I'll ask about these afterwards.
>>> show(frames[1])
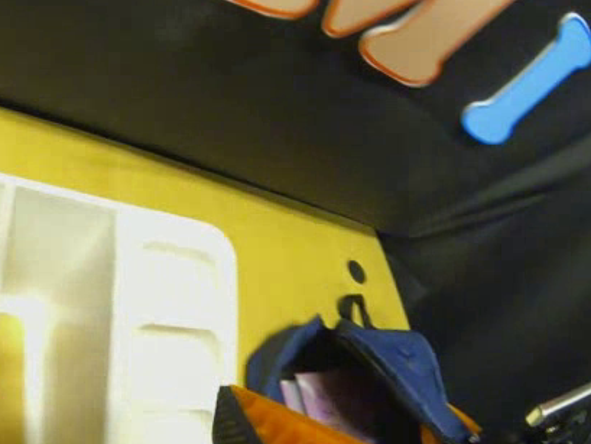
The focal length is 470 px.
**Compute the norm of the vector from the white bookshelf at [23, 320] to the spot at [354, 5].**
18.1 inches

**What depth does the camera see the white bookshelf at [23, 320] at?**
14.6 inches

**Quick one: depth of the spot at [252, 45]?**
16.9 inches

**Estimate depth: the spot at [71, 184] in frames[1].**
19.5 inches

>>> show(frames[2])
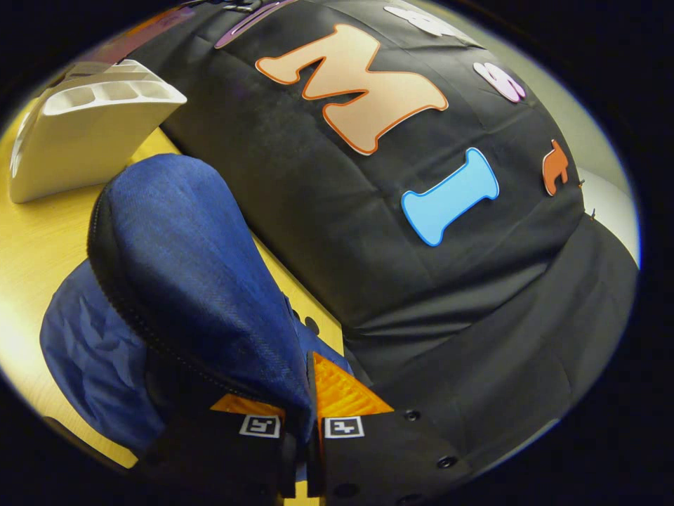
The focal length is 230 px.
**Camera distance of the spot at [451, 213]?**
19.7 inches

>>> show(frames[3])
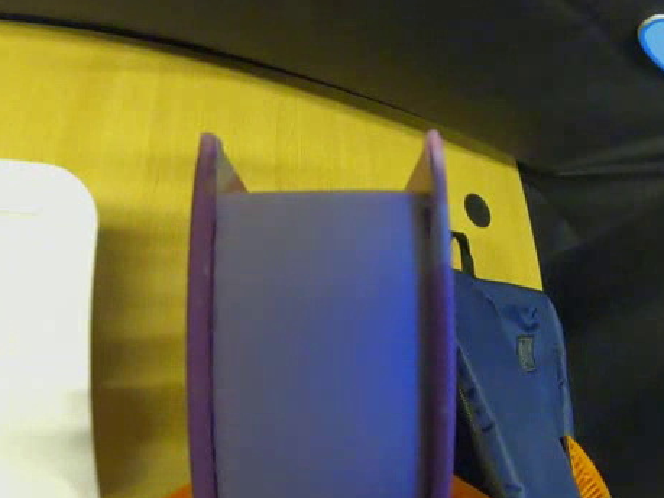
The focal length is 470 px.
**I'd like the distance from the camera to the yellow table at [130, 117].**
15.8 inches

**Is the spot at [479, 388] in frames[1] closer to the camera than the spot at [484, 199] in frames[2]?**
No

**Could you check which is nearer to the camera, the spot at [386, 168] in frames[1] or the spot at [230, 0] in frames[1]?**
The spot at [230, 0] in frames[1]

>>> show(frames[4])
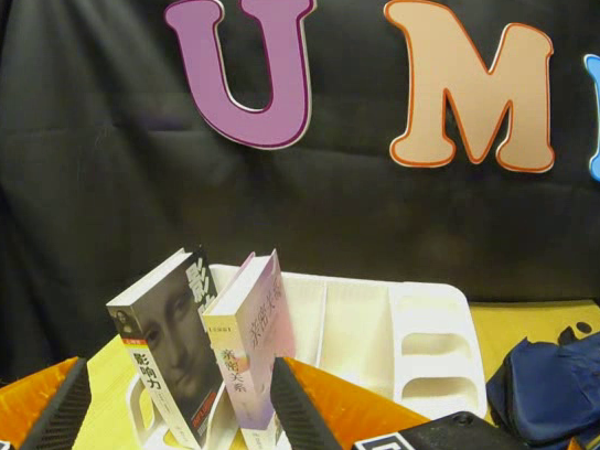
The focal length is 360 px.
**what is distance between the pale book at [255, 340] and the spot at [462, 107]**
18.8 inches

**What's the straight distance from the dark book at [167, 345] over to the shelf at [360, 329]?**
10.4 inches

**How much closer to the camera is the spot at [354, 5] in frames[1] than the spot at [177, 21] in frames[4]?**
3.9 inches

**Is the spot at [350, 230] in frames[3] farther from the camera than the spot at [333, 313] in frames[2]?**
No

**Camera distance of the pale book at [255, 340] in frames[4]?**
11.6 inches

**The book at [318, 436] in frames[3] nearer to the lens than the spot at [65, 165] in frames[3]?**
Yes

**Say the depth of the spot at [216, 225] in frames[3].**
3.4 inches

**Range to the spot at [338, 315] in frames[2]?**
24.6 inches

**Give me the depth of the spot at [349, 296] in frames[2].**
23.4 inches

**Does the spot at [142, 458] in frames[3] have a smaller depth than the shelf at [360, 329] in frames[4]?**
Yes

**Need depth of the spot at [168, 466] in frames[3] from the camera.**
13.2 inches

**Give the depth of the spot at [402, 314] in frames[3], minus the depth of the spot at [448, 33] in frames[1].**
-14.3 inches

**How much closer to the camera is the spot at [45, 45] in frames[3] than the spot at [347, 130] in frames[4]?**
7.0 inches

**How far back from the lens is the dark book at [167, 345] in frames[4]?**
11.3 inches

